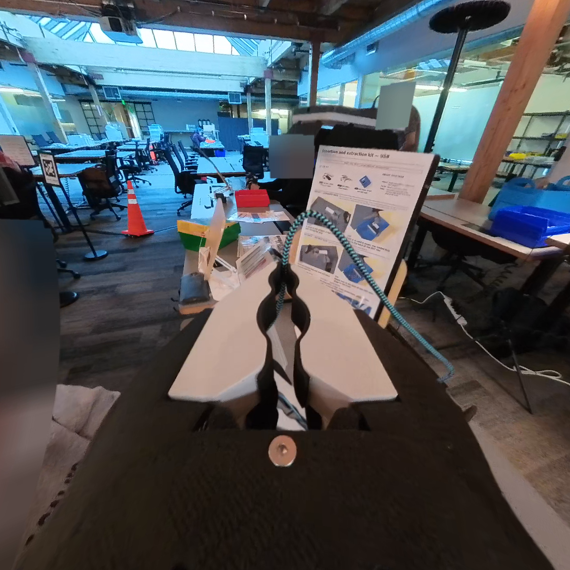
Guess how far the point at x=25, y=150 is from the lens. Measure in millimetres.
2908 mm
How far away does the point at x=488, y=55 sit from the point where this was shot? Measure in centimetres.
472.2 cm
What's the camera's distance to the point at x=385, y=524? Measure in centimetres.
4.1 cm
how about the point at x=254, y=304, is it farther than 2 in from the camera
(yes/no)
Yes
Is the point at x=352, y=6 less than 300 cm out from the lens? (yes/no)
No
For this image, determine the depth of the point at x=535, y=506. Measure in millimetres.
478 mm
